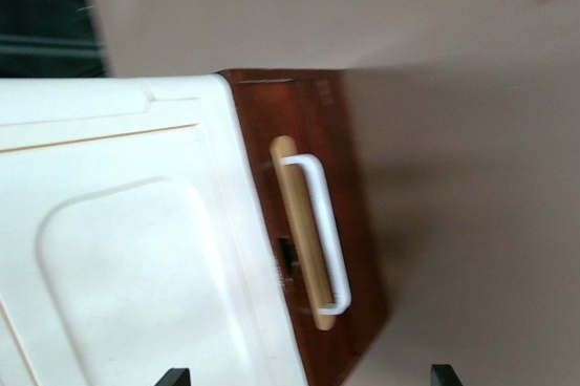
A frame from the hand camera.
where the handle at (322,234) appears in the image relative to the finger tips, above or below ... above
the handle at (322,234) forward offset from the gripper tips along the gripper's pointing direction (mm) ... 265
